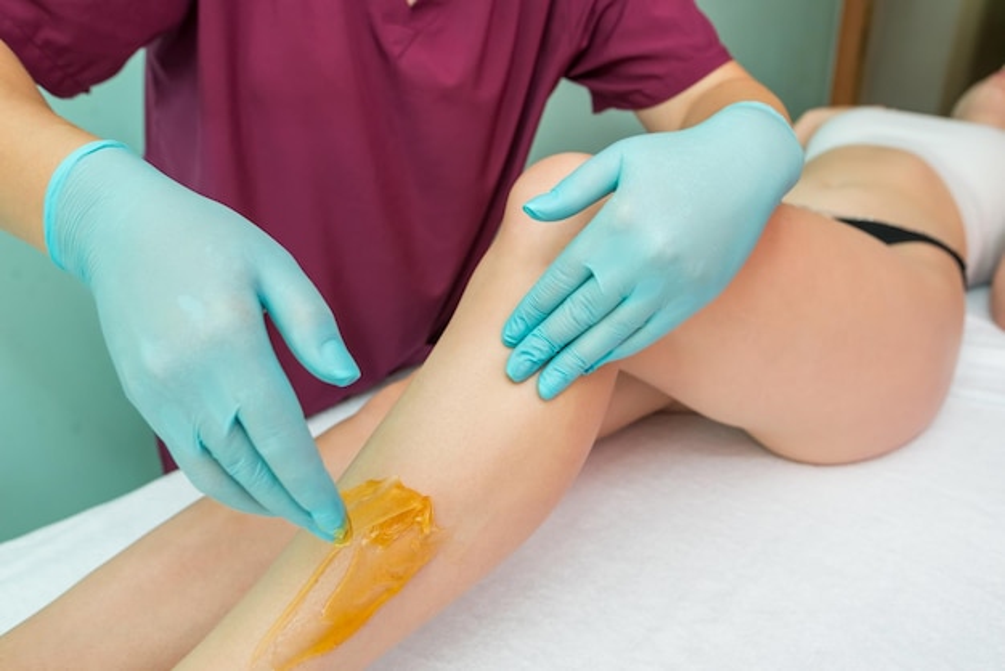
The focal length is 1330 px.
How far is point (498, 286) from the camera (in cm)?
65.7
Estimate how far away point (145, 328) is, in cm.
56.8
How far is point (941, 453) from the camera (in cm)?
78.5
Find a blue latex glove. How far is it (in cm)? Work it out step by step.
Position in the image: (203, 331)
Endpoints: (84, 148), (334, 533)
Apparent size = √((334 − 84)² + (533 − 148)²) = 459 px
True size ≈ 20.0 cm
Depth = focal length × true size ÷ apparent size = 1330 × 20.0 ÷ 459 = 58.0 cm
